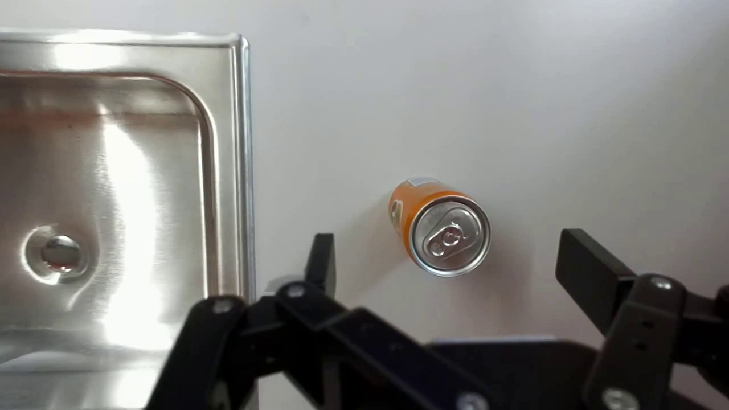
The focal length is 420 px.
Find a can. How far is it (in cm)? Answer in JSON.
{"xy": [439, 220], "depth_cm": 25.8}
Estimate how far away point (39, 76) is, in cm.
32.7
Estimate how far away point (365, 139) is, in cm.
35.2
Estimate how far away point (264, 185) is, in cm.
35.3
